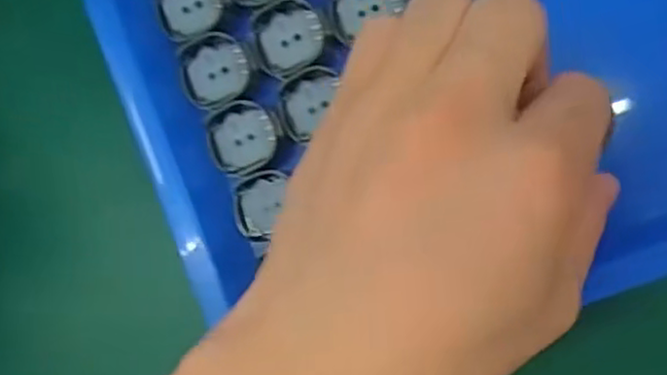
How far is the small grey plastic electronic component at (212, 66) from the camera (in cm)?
25.0
